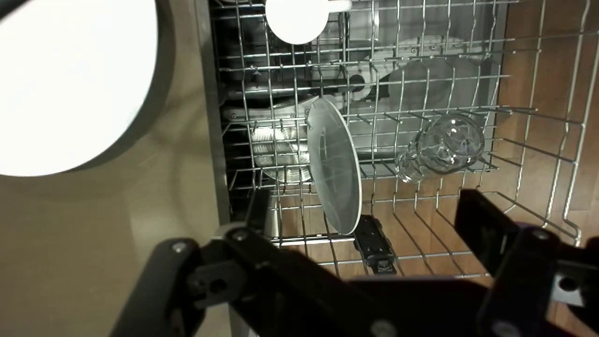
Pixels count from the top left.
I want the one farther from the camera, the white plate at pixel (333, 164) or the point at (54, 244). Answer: white plate at pixel (333, 164)
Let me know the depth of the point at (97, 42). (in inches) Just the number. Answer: 8.2
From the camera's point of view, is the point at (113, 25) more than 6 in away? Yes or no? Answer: Yes.
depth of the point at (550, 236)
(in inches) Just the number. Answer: 4.5
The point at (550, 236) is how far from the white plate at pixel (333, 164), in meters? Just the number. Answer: 0.398
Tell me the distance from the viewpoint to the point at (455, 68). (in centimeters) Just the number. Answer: 56.6
